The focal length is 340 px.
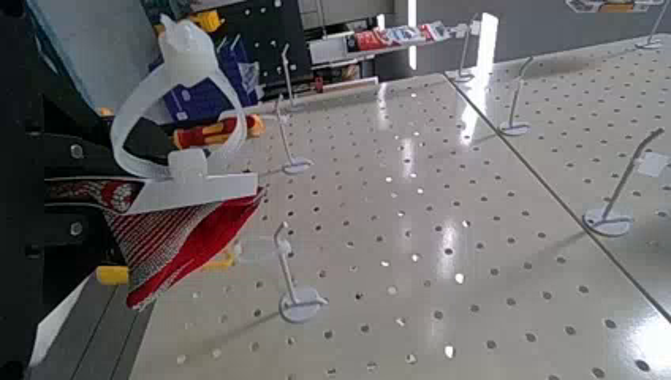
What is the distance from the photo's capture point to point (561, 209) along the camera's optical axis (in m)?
0.33

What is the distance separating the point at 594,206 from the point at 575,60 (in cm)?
37.1

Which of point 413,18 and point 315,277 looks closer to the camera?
point 315,277

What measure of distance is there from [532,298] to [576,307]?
0.098ft

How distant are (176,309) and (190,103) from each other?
8.552 ft

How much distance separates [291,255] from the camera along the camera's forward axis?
13.22 inches

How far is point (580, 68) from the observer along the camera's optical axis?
543 millimetres

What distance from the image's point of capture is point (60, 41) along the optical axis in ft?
5.65

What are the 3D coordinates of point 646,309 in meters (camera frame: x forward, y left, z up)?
(0.246, -0.224, -0.085)

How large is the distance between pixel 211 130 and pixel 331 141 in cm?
16.1

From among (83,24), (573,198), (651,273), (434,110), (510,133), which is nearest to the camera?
(651,273)

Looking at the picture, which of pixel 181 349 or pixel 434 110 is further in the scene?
pixel 434 110

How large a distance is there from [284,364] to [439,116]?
386 mm

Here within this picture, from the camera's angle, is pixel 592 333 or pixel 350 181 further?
pixel 350 181

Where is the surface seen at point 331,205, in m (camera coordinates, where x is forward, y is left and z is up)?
(0.378, 0.006, -0.014)

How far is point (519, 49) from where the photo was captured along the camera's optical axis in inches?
101.23

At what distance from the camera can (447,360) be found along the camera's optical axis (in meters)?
0.24

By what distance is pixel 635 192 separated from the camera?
0.33m

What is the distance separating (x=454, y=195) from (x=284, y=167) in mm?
213

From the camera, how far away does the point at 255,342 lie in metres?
0.27

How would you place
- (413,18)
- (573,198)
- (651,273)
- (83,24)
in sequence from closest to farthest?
(651,273), (573,198), (83,24), (413,18)

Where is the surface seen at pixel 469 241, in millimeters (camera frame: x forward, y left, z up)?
(315, -122, -45)

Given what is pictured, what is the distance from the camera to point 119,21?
213.7 cm
